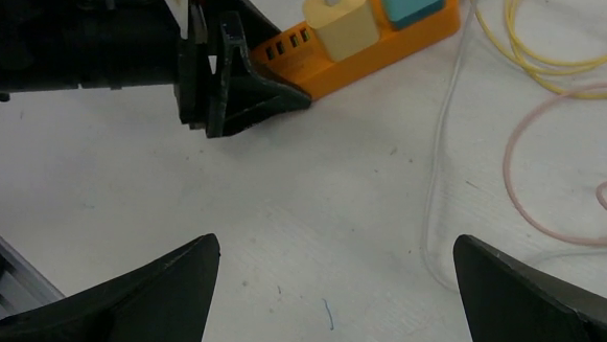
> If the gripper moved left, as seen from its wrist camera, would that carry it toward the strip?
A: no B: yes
A: no
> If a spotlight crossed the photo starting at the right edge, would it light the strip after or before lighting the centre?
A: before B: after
A: before
